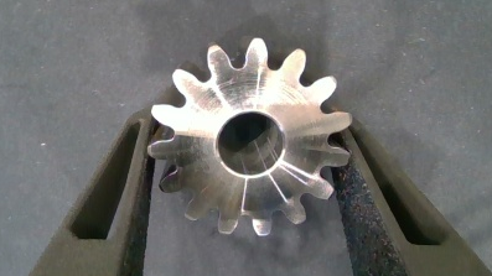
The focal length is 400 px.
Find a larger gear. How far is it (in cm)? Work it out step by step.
Location: (249, 151)
Endpoints: (170, 186), (335, 86)
Span in the image = √((335 − 170)² + (186 − 86)²) = 193 px
Actual span ≈ 5.2 cm
Depth = focal length × actual span ÷ span in the image = 400 × 5.2 ÷ 193 = 10.8 cm
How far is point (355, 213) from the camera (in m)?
0.096
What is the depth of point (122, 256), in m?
0.072
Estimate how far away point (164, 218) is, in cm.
15.4
